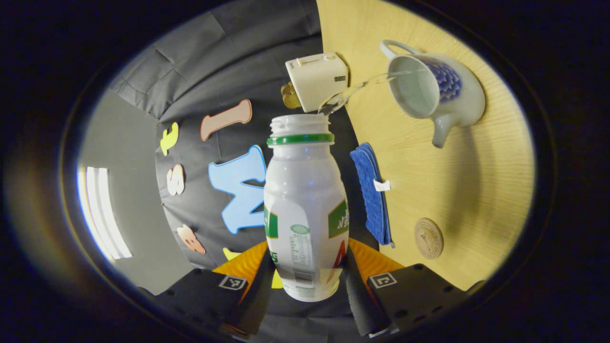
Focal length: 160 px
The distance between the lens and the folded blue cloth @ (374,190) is 41 centimetres.
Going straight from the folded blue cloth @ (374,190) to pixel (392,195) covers 7 centimetres.
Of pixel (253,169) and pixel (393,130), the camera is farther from pixel (253,169).
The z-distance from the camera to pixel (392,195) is 35 centimetres.
